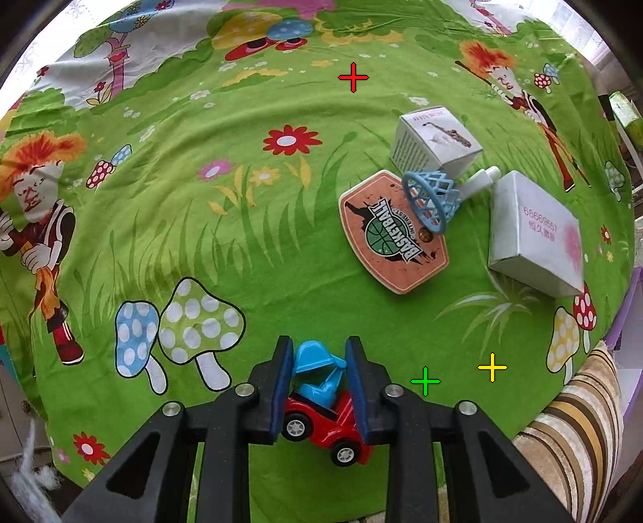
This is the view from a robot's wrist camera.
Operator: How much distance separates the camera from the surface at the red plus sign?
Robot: I'd estimate 17.5 cm.
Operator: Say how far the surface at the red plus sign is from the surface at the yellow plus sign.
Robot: Estimated: 26.7 cm.
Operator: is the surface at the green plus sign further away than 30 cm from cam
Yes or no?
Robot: No
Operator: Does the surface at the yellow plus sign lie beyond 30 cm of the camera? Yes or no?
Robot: No
